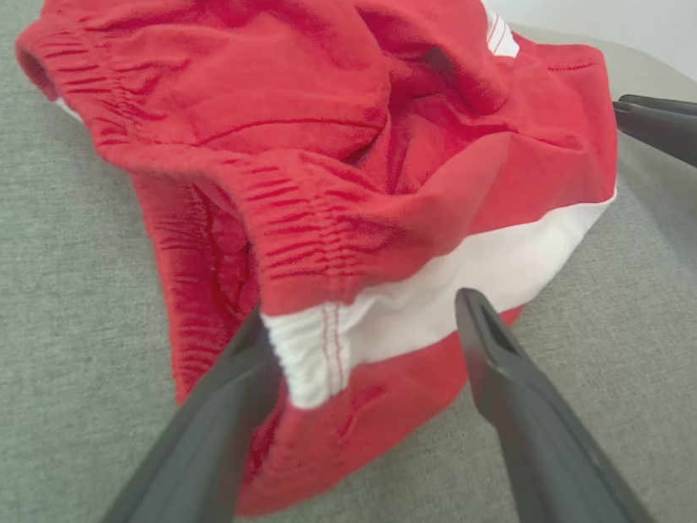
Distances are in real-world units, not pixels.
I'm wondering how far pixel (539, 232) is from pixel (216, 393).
Roughly 6.1 inches in a straight line.

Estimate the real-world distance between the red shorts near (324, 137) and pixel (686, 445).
roughly 7.4 inches

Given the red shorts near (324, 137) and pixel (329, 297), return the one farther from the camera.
The red shorts near (324, 137) are more distant.

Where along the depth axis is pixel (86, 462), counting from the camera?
Roughly 3.9 inches from the viewpoint.

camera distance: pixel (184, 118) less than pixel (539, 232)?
yes

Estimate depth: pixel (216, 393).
That's 2.9 inches.

